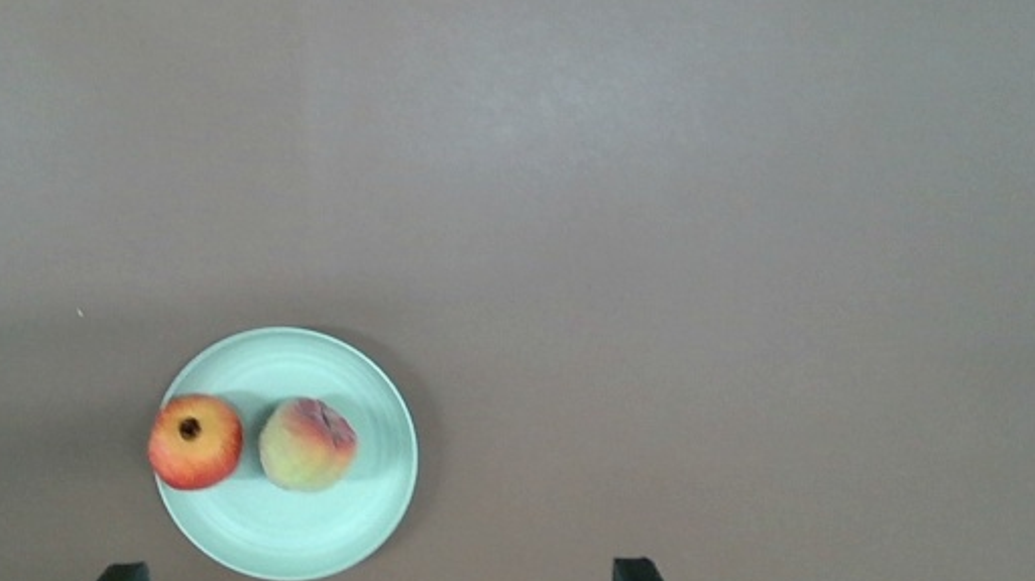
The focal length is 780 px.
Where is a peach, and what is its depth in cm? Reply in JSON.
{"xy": [305, 438], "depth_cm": 61.8}
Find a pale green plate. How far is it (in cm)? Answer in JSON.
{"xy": [265, 529], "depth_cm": 68.8}
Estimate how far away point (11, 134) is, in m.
0.646
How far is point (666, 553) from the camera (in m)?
0.705
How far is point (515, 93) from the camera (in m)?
0.647
